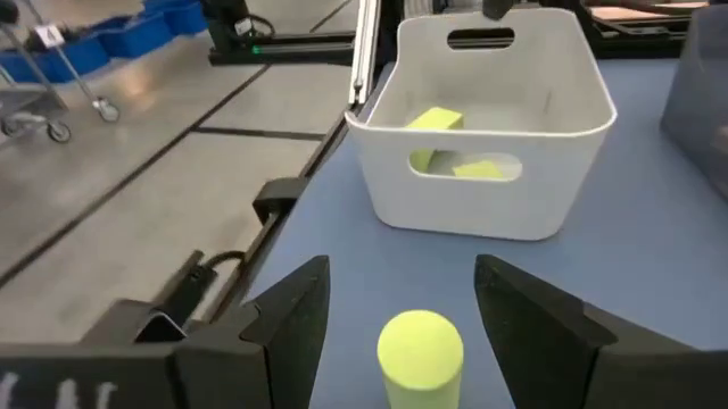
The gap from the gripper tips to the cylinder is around 0.036 m.
